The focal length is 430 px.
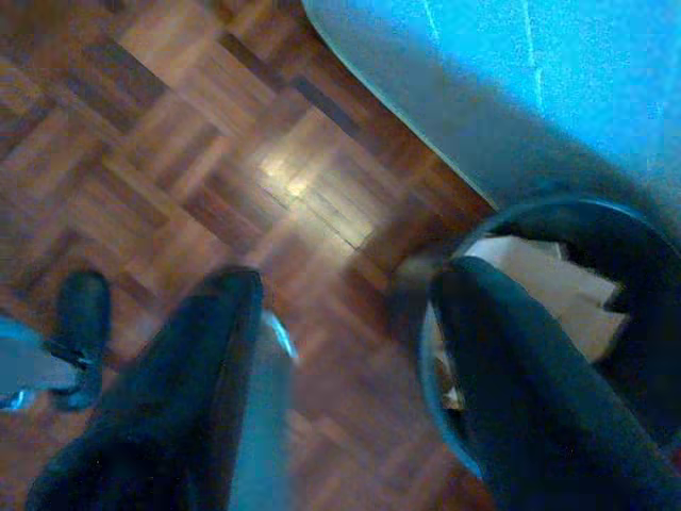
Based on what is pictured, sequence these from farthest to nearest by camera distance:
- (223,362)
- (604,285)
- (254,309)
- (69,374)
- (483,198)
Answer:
(483,198) > (69,374) > (604,285) > (254,309) > (223,362)

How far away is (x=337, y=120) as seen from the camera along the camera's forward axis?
65.1cm

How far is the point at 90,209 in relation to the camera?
0.615 m

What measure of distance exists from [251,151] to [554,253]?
1.423ft

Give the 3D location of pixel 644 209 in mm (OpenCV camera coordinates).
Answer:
(286, -40, 388)

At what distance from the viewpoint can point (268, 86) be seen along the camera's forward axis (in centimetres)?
63.3

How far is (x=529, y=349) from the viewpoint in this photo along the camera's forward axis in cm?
6.6

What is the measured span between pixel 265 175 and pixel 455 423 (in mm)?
423

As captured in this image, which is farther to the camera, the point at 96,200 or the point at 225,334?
the point at 96,200

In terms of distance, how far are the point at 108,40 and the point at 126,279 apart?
341 mm

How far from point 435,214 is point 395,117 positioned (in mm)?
162

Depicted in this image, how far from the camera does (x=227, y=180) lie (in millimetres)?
626

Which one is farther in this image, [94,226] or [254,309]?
[94,226]

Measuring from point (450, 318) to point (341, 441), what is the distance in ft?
2.054

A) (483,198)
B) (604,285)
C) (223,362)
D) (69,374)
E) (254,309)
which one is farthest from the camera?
(483,198)

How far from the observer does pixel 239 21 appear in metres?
0.625

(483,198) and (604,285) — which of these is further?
(483,198)

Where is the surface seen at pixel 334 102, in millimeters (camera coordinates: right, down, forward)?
(1, -226, 647)

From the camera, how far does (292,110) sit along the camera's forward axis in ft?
2.101

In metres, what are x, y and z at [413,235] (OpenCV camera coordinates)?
(0.125, -0.026, 0.675)

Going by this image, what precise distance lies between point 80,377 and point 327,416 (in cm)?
35.4

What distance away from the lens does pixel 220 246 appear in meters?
0.638

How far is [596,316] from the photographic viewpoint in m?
0.493
